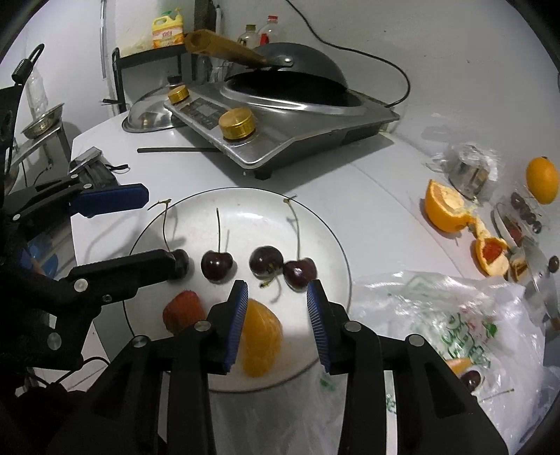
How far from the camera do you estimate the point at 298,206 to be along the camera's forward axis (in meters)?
0.207

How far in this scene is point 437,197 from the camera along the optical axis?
238mm

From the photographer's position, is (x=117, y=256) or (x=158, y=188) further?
(x=158, y=188)

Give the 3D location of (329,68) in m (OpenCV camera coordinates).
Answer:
(0.109, -0.336, 0.351)

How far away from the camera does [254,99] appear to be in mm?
273

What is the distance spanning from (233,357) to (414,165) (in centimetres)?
48.0

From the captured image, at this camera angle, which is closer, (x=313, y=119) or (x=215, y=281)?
(x=215, y=281)

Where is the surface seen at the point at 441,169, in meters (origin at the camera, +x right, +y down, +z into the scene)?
(0.376, -0.137, 0.373)

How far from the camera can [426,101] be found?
0.369 m

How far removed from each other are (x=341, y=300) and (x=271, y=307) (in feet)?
0.183

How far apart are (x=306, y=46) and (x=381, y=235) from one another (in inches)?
16.70

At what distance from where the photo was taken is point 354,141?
0.399m

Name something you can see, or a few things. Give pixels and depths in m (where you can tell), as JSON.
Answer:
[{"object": "plastic bag", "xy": [438, 315], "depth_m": 0.158}, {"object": "whole orange", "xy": [541, 180]}, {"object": "white plate", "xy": [252, 221], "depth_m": 0.219}, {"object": "wok", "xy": [309, 62], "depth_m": 0.331}, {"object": "orange segment", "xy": [263, 336], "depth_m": 0.129}, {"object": "strawberry", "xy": [184, 312], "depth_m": 0.126}]

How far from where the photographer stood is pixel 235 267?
187 mm

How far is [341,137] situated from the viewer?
31.3cm

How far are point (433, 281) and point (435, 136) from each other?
469mm

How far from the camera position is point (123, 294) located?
74mm

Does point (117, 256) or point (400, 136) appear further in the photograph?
point (400, 136)
